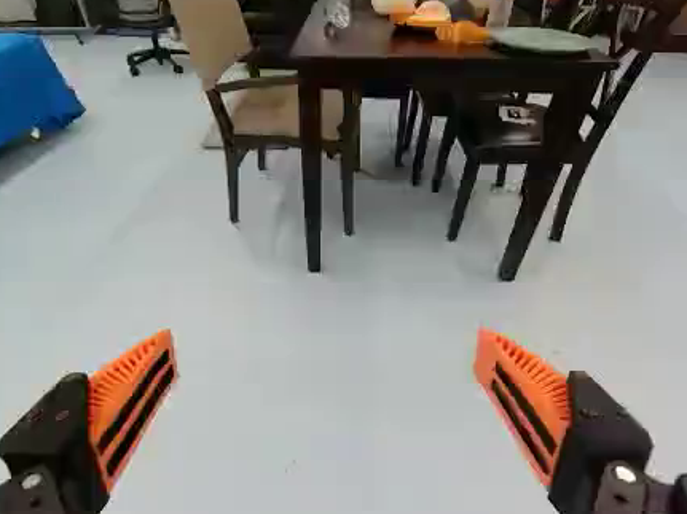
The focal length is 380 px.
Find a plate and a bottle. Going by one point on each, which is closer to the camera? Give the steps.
Plate: pixel (522, 38), depth ≈ 95.3 cm
Bottle: pixel (499, 11), depth ≈ 105.5 cm
Comparison: 95.3 < 105.5
Closer to the camera: plate
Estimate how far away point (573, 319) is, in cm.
120.5
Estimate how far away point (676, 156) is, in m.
2.070
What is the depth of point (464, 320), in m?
1.201
